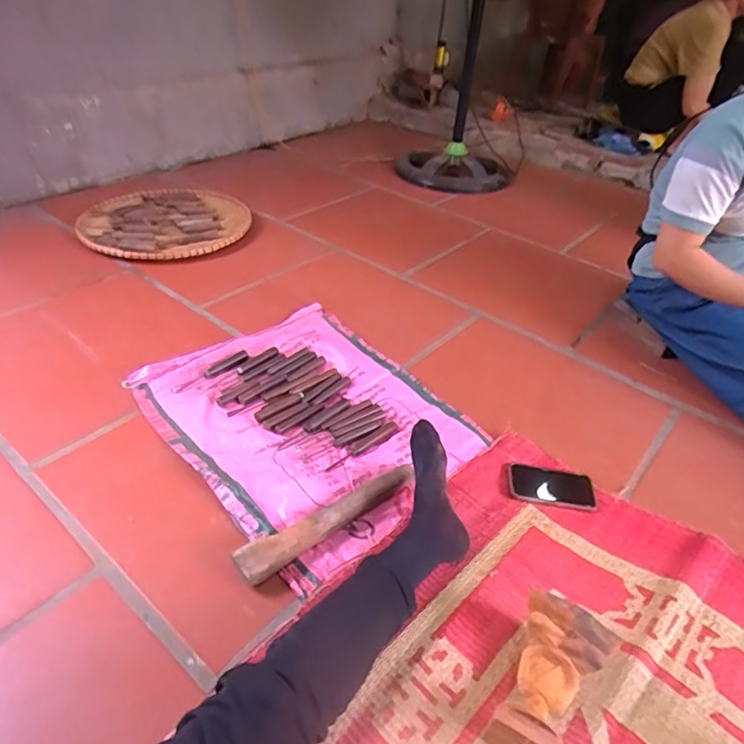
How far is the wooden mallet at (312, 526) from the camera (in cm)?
86.4
